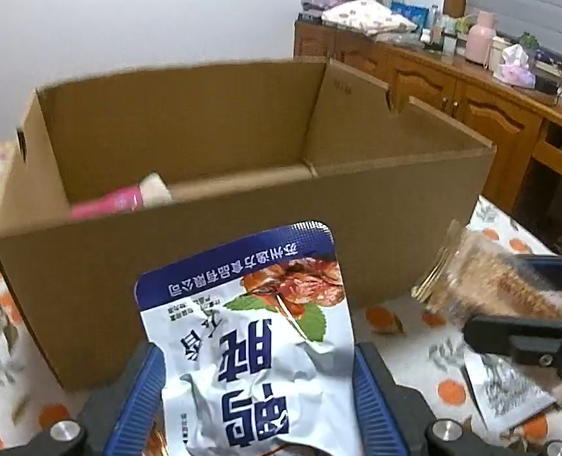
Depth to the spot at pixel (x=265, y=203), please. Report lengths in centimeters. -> It's 18.5 cm away.
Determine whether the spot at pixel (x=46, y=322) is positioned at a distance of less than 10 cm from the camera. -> no
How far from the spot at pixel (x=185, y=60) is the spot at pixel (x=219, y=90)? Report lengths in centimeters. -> ~183.1 cm
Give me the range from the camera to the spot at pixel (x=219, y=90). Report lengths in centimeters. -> 38.3 cm, roughly.
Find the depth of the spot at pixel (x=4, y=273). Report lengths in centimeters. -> 14.4 cm, roughly.
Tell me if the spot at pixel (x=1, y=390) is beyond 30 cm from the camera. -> no
